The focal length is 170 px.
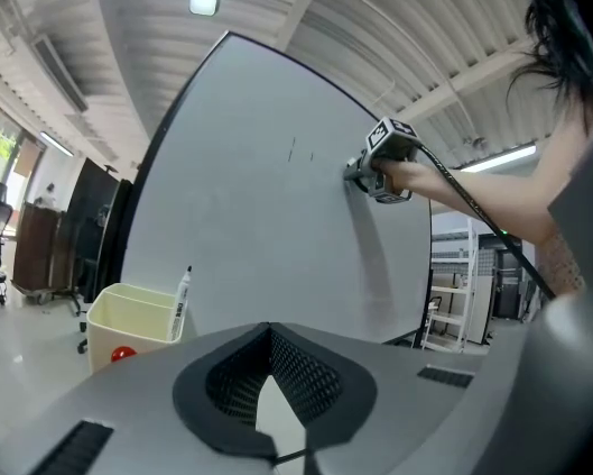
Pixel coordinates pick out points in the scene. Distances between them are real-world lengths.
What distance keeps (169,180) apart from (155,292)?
0.19m

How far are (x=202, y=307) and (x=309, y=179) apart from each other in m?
0.36

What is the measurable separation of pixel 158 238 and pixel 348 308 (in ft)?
1.54

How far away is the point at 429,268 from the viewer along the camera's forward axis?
797 millimetres

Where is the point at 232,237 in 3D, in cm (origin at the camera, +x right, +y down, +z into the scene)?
(-11.6, 0.0, 29.2)

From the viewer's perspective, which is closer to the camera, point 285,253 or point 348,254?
point 285,253

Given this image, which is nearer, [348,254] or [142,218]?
[142,218]

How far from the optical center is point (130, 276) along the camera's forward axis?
0.19 m

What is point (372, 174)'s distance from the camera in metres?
0.36

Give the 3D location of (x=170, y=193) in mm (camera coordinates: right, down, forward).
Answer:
(-212, -77, 237)

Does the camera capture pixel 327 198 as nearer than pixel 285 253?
No

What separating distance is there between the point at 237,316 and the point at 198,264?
0.12 metres

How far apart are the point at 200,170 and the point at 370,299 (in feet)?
1.85

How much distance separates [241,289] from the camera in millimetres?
294

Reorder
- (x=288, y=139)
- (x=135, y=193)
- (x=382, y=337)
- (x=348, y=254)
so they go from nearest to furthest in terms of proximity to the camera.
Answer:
1. (x=135, y=193)
2. (x=288, y=139)
3. (x=348, y=254)
4. (x=382, y=337)

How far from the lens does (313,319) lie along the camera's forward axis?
1.240ft

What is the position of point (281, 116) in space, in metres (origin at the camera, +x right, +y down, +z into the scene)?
(-0.029, -0.303, 0.370)

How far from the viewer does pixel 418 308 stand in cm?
71.6

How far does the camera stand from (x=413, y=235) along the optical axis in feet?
2.24

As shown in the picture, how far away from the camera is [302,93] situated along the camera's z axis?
41.4 cm

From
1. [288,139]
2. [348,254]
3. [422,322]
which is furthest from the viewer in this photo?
[422,322]

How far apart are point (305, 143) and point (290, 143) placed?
45 mm

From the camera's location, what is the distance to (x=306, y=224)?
381mm
